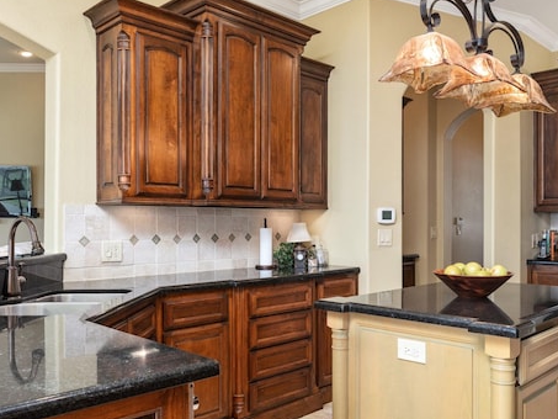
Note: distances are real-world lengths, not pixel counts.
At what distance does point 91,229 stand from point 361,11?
245cm

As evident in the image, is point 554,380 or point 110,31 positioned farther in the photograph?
point 110,31

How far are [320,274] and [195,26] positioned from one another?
1.73 metres

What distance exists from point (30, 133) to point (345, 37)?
3.92 m

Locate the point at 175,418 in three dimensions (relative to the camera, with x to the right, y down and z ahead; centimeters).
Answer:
(-22, 44, 111)

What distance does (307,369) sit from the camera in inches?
135

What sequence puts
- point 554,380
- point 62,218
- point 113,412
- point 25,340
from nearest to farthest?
point 113,412 → point 25,340 → point 554,380 → point 62,218

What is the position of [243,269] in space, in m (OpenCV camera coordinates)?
(-0.25, 0.43, 3.77)

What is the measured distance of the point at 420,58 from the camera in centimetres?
191

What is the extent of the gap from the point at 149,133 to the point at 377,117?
171 cm

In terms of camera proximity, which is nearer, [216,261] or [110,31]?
[110,31]

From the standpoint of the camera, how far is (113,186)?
3.02 metres

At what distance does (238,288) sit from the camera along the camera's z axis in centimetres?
307

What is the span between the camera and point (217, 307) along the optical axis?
301cm

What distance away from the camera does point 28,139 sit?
20.0ft

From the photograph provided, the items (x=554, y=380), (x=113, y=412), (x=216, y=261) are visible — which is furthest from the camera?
(x=216, y=261)

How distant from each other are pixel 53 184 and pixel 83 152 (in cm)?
25

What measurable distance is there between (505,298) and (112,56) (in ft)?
8.04

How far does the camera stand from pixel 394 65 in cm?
199

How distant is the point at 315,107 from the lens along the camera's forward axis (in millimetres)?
3998

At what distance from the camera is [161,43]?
122 inches

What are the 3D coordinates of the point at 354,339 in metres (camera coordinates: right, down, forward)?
(0.33, 0.57, 2.25)

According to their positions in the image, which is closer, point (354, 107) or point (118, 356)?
point (118, 356)
